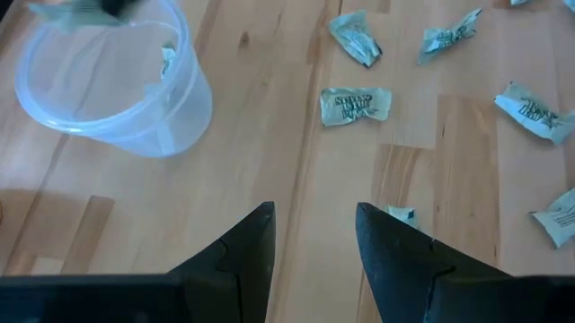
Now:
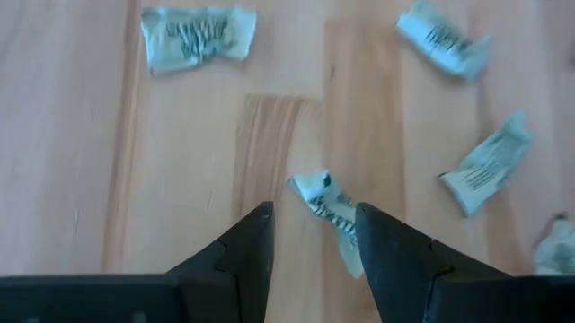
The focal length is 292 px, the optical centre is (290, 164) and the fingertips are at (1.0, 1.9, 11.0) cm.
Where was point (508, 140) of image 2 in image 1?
out of view
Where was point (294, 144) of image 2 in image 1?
[413, 180]
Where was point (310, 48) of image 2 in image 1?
[427, 115]
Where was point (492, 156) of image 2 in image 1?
out of view
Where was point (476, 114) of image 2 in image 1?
[563, 169]
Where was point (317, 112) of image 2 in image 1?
[430, 159]
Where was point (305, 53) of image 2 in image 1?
[423, 118]
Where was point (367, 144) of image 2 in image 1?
[469, 185]
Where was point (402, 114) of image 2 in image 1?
[497, 165]
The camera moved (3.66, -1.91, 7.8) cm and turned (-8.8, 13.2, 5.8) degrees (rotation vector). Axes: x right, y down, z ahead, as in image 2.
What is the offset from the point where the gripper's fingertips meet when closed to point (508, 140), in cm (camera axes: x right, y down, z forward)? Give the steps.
Same point in image 1: out of view, so can't triangulate
Depth ≈ 14.9 cm
Right of the camera ≈ 11.3 cm
Down from the camera ≈ -1.2 cm
Offset = (right, down, depth) − fingertips = (11.3, -1.2, 14.9) − (1.0, 1.9, 11.0) = (10.3, -3.1, 3.9) cm
Is that point where the fingertips would close? no
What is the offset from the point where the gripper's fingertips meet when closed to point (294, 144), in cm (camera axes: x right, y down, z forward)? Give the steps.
Same point in image 1: (413, 180)
Lens distortion: small
With the camera's turn undone = (413, 180) rotated by (8.8, -13.2, -5.8) degrees = (339, 127)
Shift in x = 339 − 294 = 45 px
Pixels from centre = 339 − 290 = 49 px
Depth = (focal length × move right − pixels from centre × move ahead) / shift = (292 × 3.66 − 49 × 7.8) / 45 = (1068.72 − 382.2) / 45 = 686.52 / 45 = 15.3 cm
Right of the camera = (x − centre x) × depth / focal length = (294 − 290) × 15.3 / 292 = 0.2 cm
Down from the camera = (y − centre y) × depth / focal length = (144 − 164) × 15.3 / 292 = -1.0 cm
Offset = (right, down, depth) − fingertips = (0.2, -1.0, 15.3) − (1.0, 1.9, 11.0) = (-0.8, -2.9, 4.3) cm
Is that point where the fingertips would close? no
